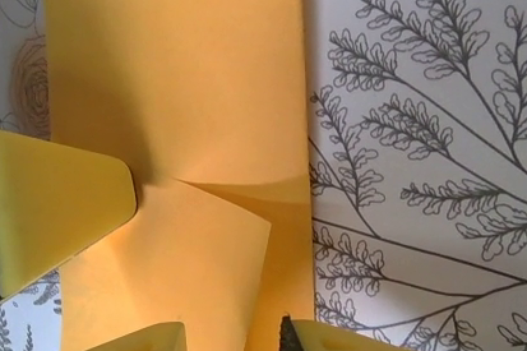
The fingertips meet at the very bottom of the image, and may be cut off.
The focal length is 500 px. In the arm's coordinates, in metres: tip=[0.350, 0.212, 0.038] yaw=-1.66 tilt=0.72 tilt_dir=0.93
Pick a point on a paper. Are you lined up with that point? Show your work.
Paper: pixel (170, 14)
Going straight down, the gripper lands at: (302, 300)
Gap right in the picture ≈ -0.034 m
Gap up in the picture ≈ 0.067 m
Picture right, in the arm's axes = (cos(yaw), sin(yaw)) = (cos(-1.66), sin(-1.66)) = (-0.089, -0.996)
Picture up, in the arm's axes = (-sin(yaw), cos(yaw)) = (0.996, -0.089)
Move = gap right × picture right + gap up × picture up = -0.034 × (-0.089, -0.996) + 0.067 × (0.996, -0.089) = (0.070, 0.028) m
Target = tip + move = (0.350, 0.212) + (0.070, 0.028) = (0.420, 0.240) m
Length of the move = √(0.070² + 0.028²) = 0.075 m
Lined up (within 0.02 m)? 0.075 ≥ 0.02, so no
